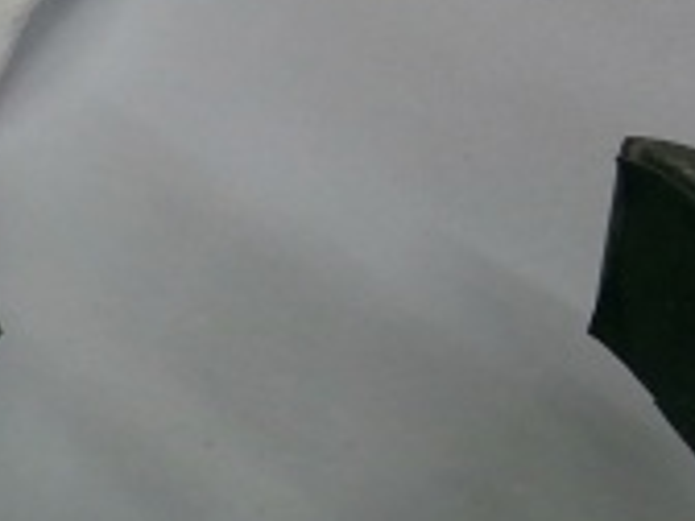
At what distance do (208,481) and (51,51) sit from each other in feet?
0.23

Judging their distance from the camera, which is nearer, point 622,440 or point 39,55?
point 622,440

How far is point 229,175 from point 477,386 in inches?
1.70

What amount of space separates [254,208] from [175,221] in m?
0.01

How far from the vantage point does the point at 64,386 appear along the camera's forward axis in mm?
113

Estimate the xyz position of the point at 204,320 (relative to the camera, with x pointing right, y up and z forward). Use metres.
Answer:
(-0.019, -0.008, 0.115)

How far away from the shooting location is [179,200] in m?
0.12

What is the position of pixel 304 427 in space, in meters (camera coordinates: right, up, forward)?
(-0.006, -0.020, 0.110)

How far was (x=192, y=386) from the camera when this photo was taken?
11.2 cm

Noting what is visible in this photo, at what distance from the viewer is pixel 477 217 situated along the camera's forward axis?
0.395 ft

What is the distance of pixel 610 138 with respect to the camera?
0.414 feet

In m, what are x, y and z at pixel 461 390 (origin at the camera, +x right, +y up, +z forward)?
(0.013, -0.015, 0.111)

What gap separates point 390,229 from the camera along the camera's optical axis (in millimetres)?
120

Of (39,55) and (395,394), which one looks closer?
(395,394)

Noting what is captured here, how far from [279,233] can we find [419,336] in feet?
0.07

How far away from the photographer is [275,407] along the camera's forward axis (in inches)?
4.36

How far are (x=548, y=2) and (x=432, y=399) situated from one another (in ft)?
0.21

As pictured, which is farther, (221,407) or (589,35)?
(589,35)

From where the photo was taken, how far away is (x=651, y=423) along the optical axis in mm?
110

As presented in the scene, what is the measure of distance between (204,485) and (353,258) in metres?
0.03

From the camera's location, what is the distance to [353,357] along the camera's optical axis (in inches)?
4.45
